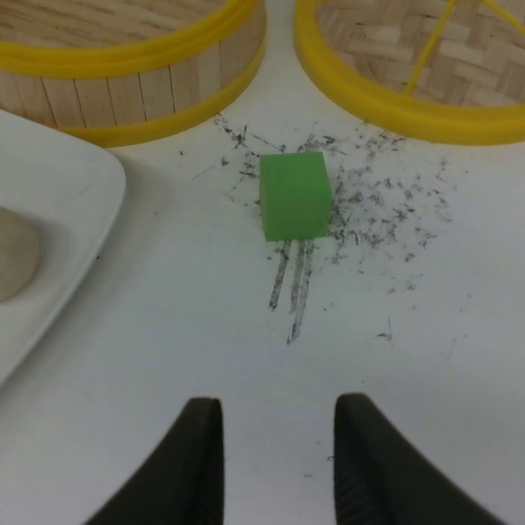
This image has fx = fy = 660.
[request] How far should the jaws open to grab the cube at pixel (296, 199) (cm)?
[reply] 4 cm
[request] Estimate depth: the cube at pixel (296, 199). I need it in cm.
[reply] 34 cm
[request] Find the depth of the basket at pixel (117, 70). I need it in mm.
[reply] 366 mm
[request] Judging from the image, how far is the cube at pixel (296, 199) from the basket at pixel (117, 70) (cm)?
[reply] 12 cm
